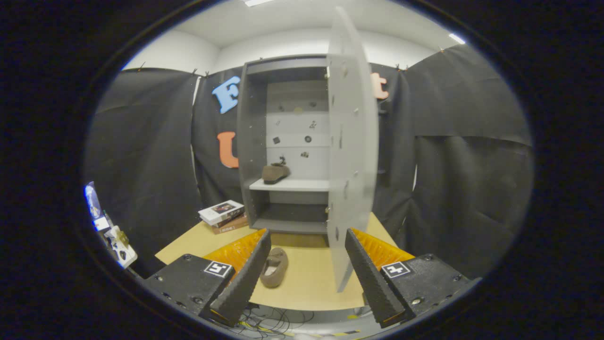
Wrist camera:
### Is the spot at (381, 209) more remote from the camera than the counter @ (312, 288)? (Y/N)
Y

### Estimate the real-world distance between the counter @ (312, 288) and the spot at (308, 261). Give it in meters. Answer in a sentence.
The straight-line distance between the counter @ (312, 288) and the spot at (308, 261) is 0.166 m.

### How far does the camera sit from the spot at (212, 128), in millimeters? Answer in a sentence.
The distance between the lens and the spot at (212, 128) is 975 mm.

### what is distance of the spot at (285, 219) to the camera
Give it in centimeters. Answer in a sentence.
The spot at (285, 219) appears at a camera distance of 70.3 cm.

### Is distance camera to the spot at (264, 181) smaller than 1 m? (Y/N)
Y

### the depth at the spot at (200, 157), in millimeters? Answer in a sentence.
The estimated depth of the spot at (200, 157) from the camera is 1002 mm.

